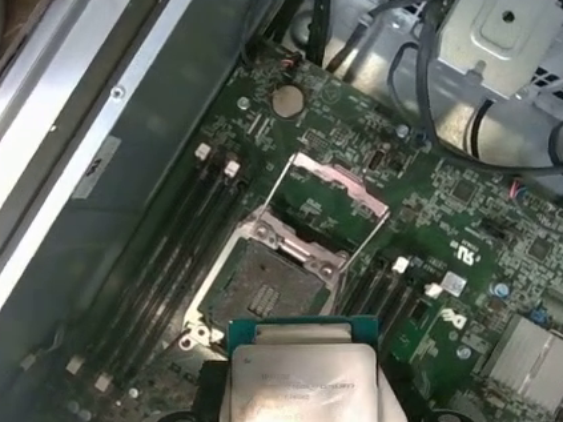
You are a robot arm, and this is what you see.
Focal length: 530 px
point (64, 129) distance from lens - 0.18 metres.
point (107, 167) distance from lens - 0.23 metres.
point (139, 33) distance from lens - 0.18 metres.
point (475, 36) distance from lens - 0.25 metres.
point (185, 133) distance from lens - 0.32 metres.
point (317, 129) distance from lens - 0.33 metres.
